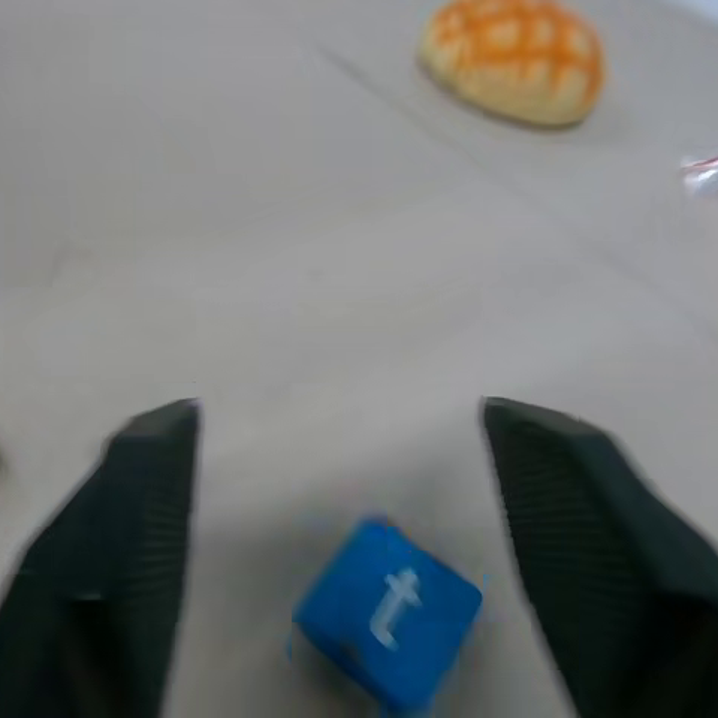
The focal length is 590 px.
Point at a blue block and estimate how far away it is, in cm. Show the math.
Position in the image: (386, 612)
Edges: (326, 570), (452, 663)
Size in pixels = √((452 - 326)² + (663 - 570)²) = 157 px
Actual size ≈ 2.9 cm
Distance = focal length · actual size / size in pixels = 590 · 2.9 / 157 = 10.9 cm
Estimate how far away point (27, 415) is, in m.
0.139
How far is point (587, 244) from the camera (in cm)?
22.8
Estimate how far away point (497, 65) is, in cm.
25.4
